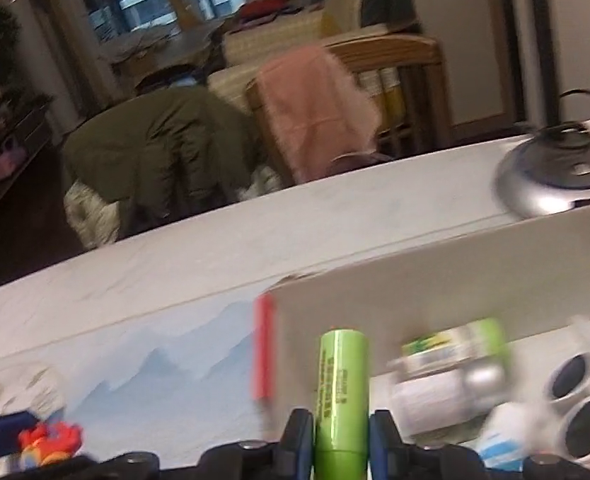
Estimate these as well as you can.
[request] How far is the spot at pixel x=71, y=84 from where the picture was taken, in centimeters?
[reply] 454.8 cm
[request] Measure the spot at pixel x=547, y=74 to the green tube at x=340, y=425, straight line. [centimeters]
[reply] 49.6 cm
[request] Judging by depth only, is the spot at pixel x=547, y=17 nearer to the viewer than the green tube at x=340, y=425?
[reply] no
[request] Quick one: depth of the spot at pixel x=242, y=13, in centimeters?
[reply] 338.2 cm
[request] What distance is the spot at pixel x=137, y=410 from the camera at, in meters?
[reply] 0.452 m
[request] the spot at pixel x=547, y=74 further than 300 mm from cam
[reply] yes
